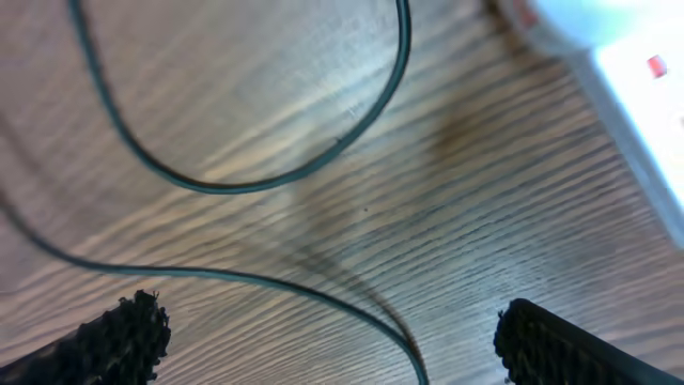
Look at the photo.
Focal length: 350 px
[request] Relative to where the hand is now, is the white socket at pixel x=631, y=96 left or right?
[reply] right
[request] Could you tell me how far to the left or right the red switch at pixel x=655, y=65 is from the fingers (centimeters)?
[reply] right by 10.1
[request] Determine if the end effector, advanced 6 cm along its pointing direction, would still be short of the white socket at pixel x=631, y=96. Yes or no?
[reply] no
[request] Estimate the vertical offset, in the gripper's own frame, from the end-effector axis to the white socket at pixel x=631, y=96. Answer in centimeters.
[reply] up by 5.2
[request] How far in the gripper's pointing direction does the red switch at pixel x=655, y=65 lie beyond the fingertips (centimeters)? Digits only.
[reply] 4.5
